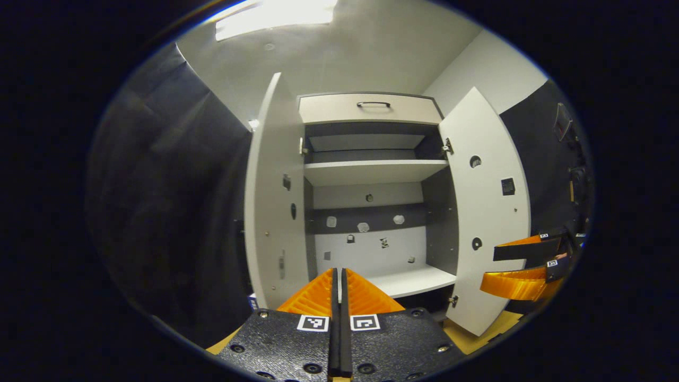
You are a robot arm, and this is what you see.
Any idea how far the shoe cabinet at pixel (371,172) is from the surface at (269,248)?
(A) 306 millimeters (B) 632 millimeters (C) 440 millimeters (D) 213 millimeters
C
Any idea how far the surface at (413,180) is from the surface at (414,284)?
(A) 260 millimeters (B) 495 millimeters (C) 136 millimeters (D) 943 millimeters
B
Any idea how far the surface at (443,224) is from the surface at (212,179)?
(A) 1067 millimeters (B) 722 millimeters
A
